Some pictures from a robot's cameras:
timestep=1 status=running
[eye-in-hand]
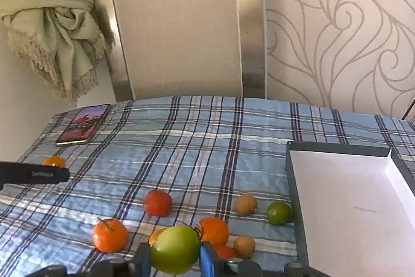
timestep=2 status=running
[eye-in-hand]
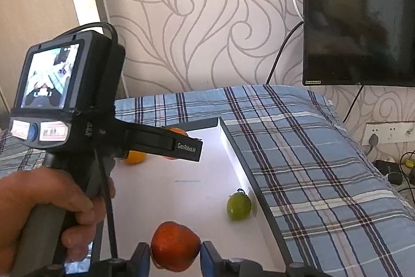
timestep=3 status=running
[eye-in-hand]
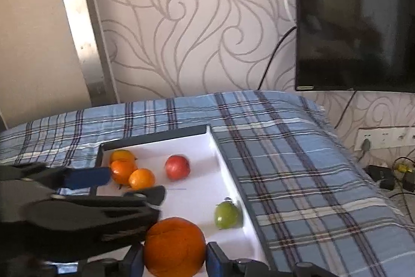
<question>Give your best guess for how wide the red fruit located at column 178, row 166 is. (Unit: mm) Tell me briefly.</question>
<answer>Close to 34 millimetres.</answer>
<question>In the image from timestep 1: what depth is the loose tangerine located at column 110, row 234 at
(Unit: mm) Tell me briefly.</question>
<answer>That's 291 millimetres.</answer>
